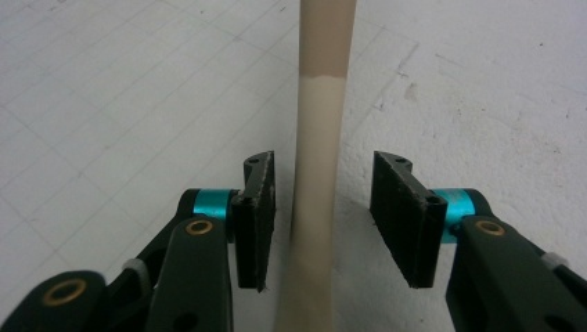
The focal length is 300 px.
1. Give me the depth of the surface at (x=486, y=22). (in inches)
6.1 inches
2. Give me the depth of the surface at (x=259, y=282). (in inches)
2.9 inches
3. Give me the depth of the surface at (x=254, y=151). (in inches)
4.8 inches
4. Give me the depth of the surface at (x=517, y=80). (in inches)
5.4 inches
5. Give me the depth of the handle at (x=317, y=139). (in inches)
3.5 inches
